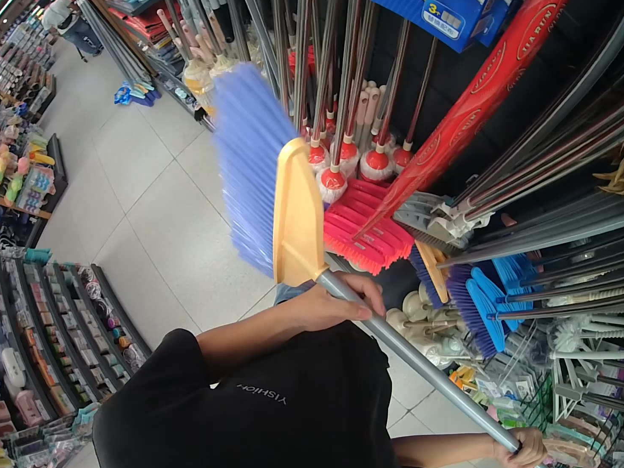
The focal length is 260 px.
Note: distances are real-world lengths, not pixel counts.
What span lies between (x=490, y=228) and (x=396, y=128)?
0.46 meters

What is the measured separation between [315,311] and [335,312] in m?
0.03

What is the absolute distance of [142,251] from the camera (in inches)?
64.12

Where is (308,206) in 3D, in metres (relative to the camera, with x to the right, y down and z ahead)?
(-0.003, -0.024, 0.236)

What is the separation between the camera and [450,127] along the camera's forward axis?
27.9 cm

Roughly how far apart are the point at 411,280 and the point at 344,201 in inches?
25.67

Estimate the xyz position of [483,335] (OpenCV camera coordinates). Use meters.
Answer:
(0.525, 0.305, 0.623)

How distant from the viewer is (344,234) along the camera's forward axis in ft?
2.85

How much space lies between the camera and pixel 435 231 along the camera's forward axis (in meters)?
0.73

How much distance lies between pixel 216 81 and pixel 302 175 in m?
0.14

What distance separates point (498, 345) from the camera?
54.5cm

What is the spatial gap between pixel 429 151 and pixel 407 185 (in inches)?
4.00

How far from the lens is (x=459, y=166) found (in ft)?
2.83

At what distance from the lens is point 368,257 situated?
86.2 cm

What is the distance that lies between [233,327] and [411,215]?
0.63 meters

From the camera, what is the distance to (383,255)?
2.888 feet

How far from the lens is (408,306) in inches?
45.51

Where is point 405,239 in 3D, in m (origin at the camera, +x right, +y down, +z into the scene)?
(0.325, 0.019, 0.870)
